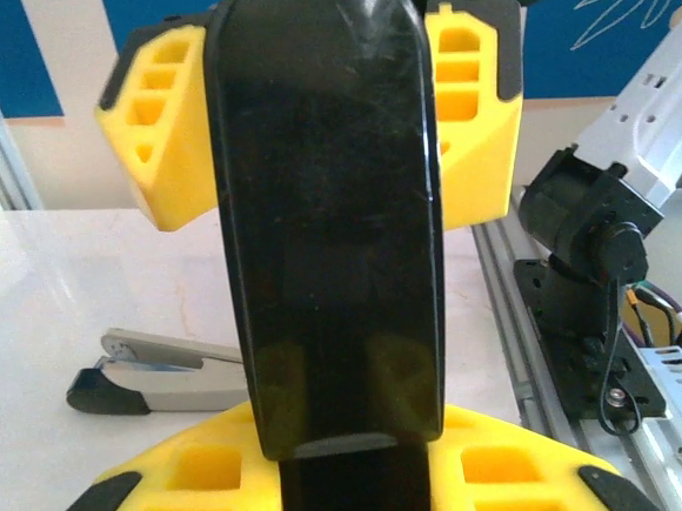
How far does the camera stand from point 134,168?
11.7 cm

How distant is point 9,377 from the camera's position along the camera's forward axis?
0.407 m

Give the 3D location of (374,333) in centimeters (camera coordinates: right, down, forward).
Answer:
(0.4, 1.0, 6.0)

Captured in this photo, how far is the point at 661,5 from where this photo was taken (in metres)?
0.529

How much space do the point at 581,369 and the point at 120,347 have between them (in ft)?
1.233

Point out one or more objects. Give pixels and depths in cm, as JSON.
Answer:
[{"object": "stapler", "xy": [193, 385], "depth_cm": 35.3}]

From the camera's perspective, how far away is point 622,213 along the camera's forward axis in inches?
12.24

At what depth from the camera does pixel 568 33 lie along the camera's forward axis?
556 millimetres

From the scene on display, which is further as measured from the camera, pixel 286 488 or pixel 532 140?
pixel 532 140

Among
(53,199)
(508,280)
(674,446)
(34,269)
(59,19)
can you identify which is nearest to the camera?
(674,446)

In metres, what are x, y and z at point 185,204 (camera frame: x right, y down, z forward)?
(-0.044, -0.014, 0.130)

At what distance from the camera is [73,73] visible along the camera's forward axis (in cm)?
65.9

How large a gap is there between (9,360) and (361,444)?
47.8 centimetres

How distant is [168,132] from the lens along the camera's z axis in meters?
0.121

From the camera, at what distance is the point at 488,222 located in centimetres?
57.9

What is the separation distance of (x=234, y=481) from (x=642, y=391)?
14.13 inches

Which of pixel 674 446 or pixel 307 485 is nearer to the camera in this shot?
pixel 307 485

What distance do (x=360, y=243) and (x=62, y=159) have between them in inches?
32.28
